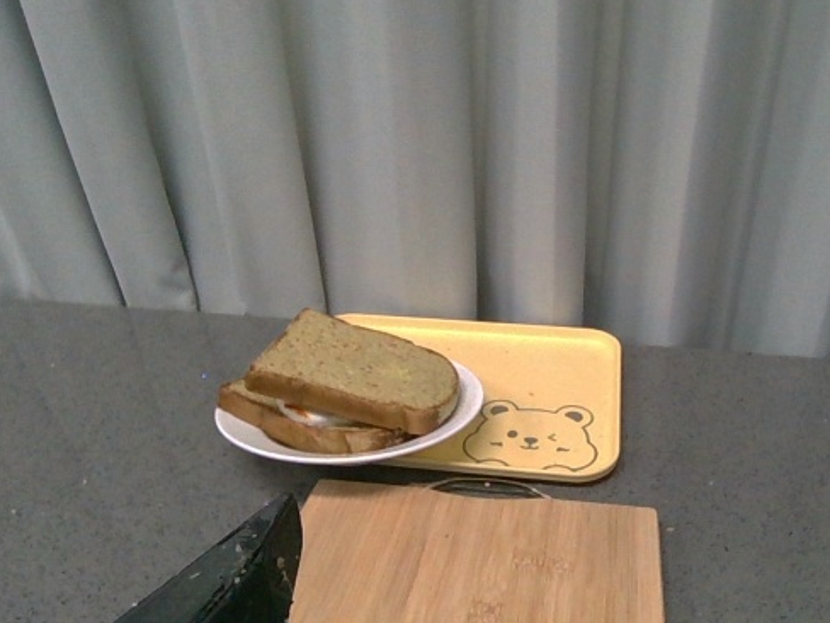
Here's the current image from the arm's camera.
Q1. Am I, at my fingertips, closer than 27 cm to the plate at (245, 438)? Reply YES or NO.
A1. NO.

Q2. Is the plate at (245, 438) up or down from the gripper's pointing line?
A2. Down.

